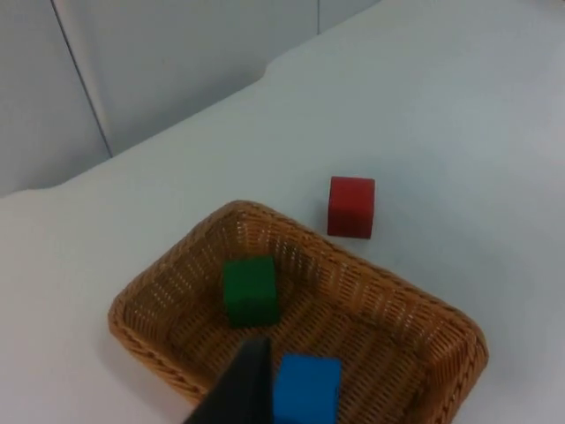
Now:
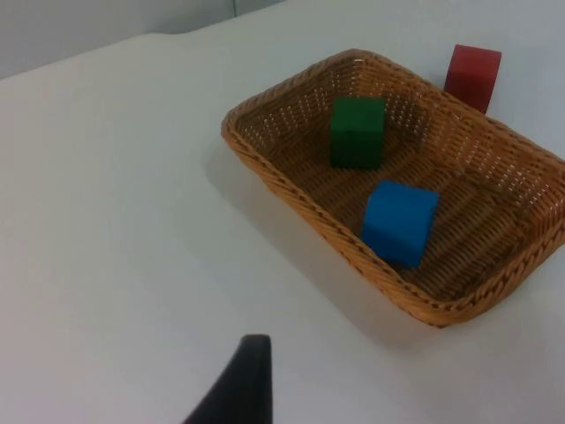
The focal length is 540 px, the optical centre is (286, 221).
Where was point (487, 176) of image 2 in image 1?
[382, 317]
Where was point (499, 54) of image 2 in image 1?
[372, 182]
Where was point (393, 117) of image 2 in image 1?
[284, 262]
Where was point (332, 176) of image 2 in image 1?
[234, 340]
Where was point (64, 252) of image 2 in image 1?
out of view
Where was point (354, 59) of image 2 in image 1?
[237, 211]
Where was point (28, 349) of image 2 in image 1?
out of view
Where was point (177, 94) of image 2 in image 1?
[58, 262]
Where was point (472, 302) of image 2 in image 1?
out of view
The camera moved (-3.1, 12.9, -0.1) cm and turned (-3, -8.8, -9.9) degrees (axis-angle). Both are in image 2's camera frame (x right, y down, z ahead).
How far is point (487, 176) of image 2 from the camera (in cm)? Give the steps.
In image 1: (382, 317)
Lens distortion: small
Corrected for the turn = (382, 317) rotated by (3, 8.8, 9.9) degrees = (453, 314)
Parallax in y = 314 - 176 = 138 px
Pixels from centre = 314 - 221 = 93 px
Depth = (focal length * move down - pixels from centre * move ahead) / parallax = (540 * 12.9 - 93 * (-0.1)) / 138 = (6966 - (-9.3)) / 138 = 6975.3 / 138 = 50.5 cm
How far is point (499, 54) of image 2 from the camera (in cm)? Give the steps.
In image 1: (372, 182)
Lens distortion: small
Corrected for the turn = (372, 182) rotated by (3, 8.8, 9.9) degrees = (468, 175)
Parallax in y = 175 - 54 = 121 px
Pixels from centre = 175 - 221 = -46 px
Depth = (focal length * move down - pixels from centre * move ahead) / parallax = (540 * 12.9 - (-46) * (-0.1)) / 121 = (6966 - 4.6) / 121 = 6961.4 / 121 = 57.5 cm
